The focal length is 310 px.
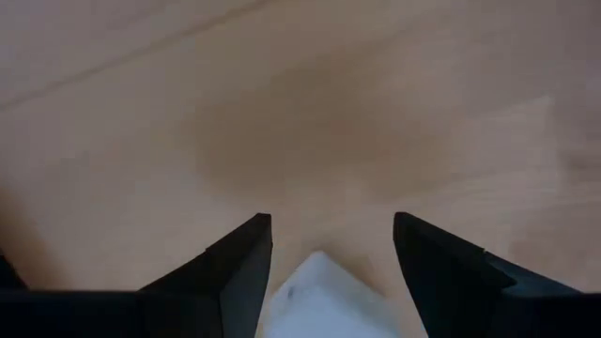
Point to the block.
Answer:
[323,296]

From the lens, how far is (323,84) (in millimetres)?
122

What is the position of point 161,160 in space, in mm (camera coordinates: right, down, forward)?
(-61, -5, 130)

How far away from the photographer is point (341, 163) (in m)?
0.13

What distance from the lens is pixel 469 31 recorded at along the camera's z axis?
4.55 inches

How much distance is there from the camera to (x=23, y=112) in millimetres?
125

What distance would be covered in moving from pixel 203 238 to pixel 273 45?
0.297 feet

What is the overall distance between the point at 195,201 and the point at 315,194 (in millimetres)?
53

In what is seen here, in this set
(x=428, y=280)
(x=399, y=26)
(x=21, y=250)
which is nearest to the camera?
(x=428, y=280)

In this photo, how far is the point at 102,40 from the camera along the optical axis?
0.384 feet

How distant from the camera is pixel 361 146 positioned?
12.8cm

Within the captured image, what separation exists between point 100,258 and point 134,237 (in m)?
0.02

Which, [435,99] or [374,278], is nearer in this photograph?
[435,99]

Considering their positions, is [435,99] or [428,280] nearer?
[428,280]

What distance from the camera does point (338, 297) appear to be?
0.12 meters

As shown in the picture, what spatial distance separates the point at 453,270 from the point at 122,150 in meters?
0.13

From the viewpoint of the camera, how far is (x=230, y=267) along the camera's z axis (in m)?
0.07

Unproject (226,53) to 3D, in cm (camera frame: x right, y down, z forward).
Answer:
(-3.0, -4.6, 11.8)
